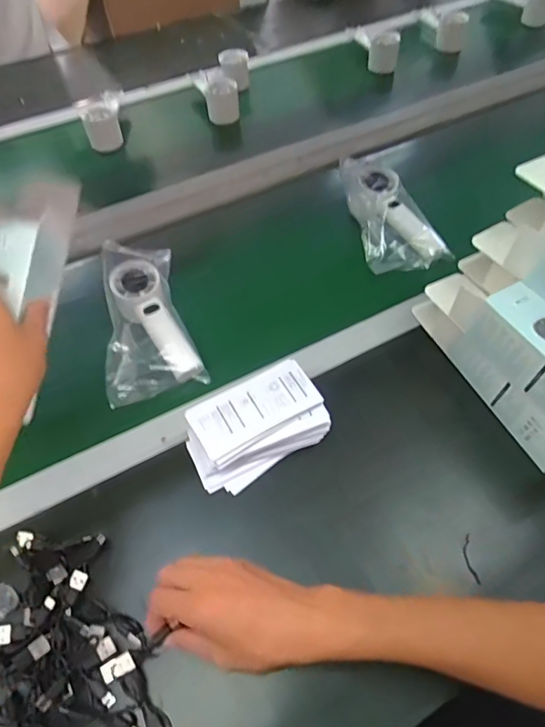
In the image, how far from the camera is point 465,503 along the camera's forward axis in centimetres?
61.6

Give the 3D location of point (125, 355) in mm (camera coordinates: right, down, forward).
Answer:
(-169, -9, 546)

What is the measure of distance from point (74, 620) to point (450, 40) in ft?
4.181

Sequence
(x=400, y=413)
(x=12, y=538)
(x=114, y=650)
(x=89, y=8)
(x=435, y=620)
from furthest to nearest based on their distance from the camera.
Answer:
(x=89, y=8) > (x=400, y=413) > (x=12, y=538) > (x=114, y=650) > (x=435, y=620)

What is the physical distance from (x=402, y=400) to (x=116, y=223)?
52.0 centimetres

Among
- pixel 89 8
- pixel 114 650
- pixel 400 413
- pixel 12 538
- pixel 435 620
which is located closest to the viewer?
pixel 435 620

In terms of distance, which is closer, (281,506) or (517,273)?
(517,273)

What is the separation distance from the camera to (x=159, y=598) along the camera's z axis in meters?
0.363

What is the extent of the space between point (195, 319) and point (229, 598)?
50.2 cm

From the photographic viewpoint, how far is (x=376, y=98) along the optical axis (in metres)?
1.062

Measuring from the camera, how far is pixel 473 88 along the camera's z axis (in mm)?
1116

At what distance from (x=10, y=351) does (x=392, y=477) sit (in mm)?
512

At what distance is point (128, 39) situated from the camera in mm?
1233

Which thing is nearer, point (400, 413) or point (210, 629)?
point (210, 629)

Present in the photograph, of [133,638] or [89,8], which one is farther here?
[89,8]

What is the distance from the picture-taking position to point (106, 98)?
0.922 metres

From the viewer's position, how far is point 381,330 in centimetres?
62.4

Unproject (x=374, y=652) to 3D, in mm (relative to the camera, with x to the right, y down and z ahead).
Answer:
(72, 204, 334)

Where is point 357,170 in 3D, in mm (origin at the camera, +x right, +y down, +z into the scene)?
(120, -274, 681)

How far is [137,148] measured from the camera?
48.43 inches

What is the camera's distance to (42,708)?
0.352 metres

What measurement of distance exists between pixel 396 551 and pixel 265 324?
0.391 m

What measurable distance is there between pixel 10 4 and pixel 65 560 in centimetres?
141.4
